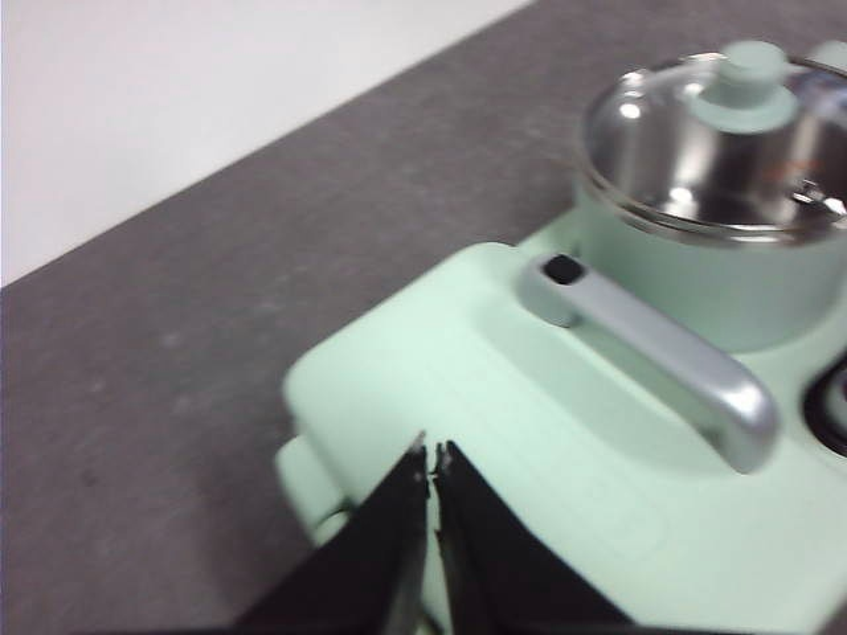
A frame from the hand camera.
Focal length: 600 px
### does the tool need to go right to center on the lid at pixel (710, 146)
Yes

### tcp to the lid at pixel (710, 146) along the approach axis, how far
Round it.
Estimated 23 cm.

